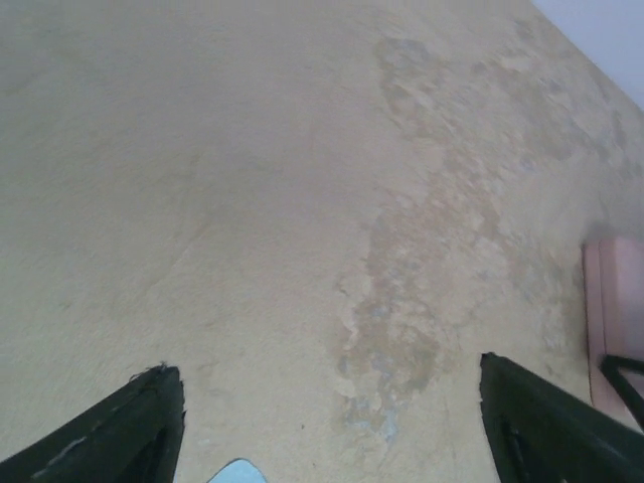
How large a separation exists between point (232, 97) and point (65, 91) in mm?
85

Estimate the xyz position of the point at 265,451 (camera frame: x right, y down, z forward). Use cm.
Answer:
(-3.2, 11.3, 21.2)

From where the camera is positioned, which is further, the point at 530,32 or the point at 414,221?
the point at 530,32

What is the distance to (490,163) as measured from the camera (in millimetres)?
336

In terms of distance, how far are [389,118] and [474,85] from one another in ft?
0.36

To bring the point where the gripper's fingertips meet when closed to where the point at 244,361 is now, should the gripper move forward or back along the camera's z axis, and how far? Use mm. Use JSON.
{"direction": "forward", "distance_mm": 118}

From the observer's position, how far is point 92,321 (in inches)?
7.19

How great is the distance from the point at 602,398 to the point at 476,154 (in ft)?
0.81

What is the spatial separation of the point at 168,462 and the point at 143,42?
21.1 cm

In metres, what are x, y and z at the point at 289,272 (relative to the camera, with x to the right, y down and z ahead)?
(-0.020, 0.017, 0.234)

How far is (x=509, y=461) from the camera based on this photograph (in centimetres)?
8.0

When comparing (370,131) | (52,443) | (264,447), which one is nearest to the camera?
(52,443)

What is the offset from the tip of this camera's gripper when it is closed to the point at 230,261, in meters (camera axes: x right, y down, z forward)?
(-0.053, -0.024, 0.123)

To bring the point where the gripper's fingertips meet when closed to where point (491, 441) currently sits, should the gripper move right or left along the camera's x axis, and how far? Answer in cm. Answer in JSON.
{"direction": "right", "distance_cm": 3.7}

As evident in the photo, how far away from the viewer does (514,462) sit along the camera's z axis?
0.08m

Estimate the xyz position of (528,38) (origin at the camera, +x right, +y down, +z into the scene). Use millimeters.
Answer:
(208, -206, 393)

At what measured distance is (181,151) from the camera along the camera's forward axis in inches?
8.42

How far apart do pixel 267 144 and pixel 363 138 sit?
0.07 m

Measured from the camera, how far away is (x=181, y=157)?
8.40 inches

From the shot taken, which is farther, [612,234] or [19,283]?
[612,234]

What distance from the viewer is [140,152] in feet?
0.67

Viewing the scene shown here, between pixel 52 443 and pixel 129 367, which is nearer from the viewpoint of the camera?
pixel 52 443

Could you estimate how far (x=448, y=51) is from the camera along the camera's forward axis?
33.1cm

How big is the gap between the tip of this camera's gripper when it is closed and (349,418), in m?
0.16

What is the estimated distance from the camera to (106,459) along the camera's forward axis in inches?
2.58

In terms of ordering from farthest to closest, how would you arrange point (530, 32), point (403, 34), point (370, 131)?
point (530, 32) → point (403, 34) → point (370, 131)
